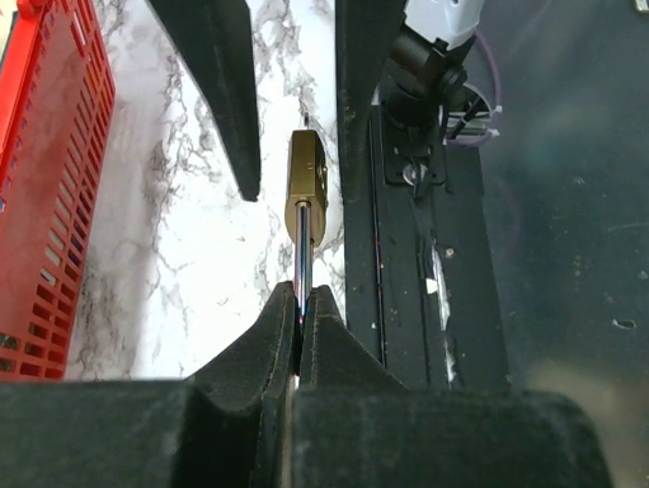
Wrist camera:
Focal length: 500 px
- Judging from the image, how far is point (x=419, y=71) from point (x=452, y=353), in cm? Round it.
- 28 centimetres
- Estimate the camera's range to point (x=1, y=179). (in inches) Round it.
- 11 inches
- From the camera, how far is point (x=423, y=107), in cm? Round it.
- 54 centimetres
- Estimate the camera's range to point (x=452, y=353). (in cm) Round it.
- 50 centimetres
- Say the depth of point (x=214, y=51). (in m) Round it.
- 0.13 metres
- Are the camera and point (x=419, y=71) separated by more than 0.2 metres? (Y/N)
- Y
